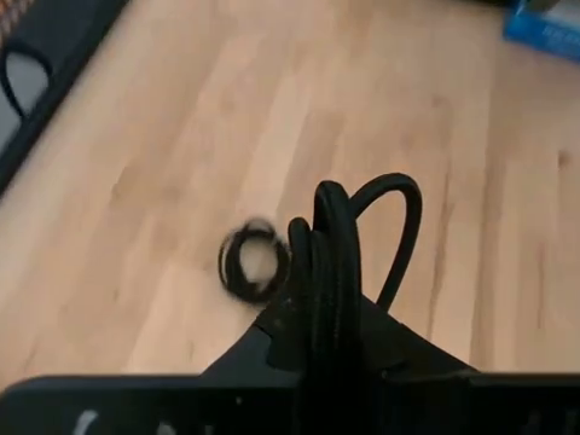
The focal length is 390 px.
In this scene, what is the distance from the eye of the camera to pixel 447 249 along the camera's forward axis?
0.45 meters

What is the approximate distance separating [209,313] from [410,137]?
33.1 centimetres

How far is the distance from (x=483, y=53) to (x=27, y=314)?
2.213 ft

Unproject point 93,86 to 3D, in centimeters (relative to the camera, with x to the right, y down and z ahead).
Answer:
(-25.7, -17.1, 50.3)

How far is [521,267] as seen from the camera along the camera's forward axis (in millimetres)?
448

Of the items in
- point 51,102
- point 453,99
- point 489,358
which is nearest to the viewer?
point 489,358

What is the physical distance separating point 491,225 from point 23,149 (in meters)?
0.56

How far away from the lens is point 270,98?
517 millimetres

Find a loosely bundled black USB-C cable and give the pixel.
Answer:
(341, 242)

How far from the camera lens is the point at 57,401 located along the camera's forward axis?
35 mm

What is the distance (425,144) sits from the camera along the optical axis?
0.51 meters

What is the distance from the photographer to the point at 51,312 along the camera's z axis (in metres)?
0.39

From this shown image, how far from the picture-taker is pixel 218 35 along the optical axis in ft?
1.82

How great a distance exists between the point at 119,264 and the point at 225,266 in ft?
0.38

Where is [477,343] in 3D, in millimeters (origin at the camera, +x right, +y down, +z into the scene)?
(196, 132, 410)

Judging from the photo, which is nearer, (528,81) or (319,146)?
(319,146)

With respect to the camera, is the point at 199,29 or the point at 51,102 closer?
the point at 51,102

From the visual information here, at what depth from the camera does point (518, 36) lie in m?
0.59
